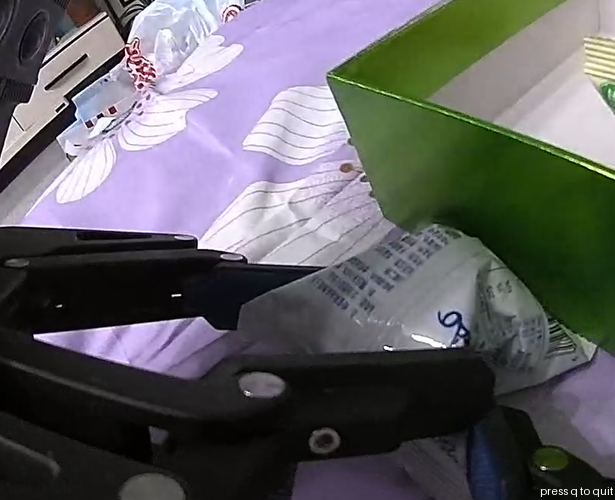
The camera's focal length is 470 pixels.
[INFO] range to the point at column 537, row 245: 113 mm
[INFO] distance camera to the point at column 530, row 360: 100 mm
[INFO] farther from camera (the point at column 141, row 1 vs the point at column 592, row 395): the point at column 141, row 1
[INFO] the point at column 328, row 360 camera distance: 72 mm
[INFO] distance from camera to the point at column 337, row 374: 71 mm
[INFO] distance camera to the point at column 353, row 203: 206 mm
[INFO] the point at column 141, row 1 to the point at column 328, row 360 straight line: 2452 mm
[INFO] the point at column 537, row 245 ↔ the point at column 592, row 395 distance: 49 mm
